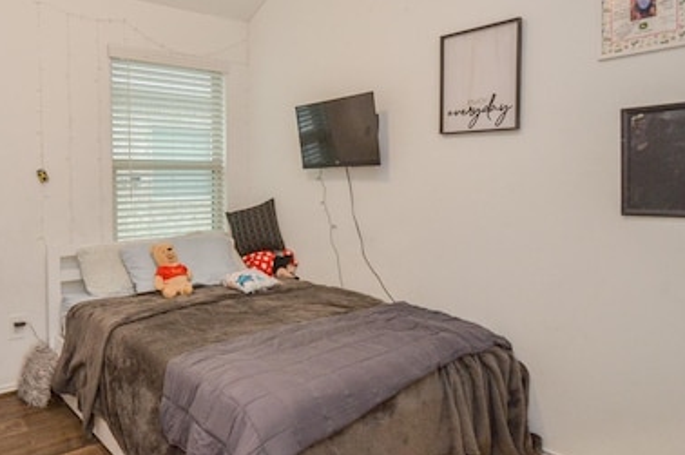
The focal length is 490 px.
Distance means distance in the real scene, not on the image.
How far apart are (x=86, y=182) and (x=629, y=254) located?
9.61 ft

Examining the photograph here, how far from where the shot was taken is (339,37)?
10.5ft

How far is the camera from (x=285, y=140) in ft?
11.9

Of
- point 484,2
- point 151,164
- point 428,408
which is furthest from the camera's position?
point 151,164

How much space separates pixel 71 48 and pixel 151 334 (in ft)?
6.41

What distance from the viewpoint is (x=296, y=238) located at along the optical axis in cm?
363

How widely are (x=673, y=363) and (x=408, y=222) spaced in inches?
50.0

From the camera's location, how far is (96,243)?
3035mm

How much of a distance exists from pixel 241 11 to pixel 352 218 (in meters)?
1.88

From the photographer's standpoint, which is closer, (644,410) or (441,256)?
(644,410)

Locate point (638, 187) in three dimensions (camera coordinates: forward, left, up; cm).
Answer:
(221, -115, 18)

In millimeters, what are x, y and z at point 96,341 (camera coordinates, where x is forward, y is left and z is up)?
(2257, 1195, -553)

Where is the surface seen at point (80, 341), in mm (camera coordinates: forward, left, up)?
(2427, 1377, -600)

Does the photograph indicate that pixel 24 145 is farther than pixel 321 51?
No

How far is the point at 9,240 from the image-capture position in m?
2.67

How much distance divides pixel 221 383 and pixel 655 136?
75.1 inches

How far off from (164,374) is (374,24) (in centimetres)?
232

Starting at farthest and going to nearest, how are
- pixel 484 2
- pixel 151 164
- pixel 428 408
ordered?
pixel 151 164
pixel 484 2
pixel 428 408

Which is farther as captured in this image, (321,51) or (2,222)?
(321,51)

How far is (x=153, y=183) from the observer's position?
3.35m

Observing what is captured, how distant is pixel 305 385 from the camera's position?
1692 millimetres

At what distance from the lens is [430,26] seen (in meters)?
2.75

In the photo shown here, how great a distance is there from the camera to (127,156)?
3173 mm
